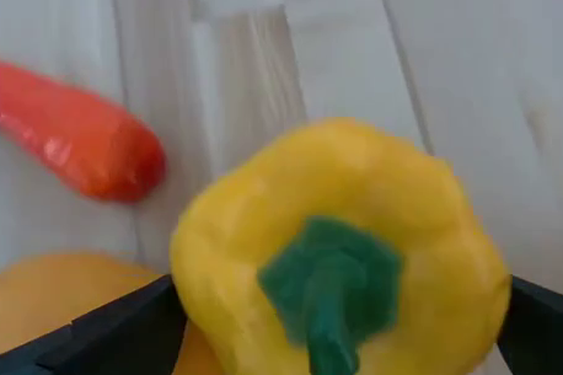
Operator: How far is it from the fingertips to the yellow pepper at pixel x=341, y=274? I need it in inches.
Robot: 1.3 in
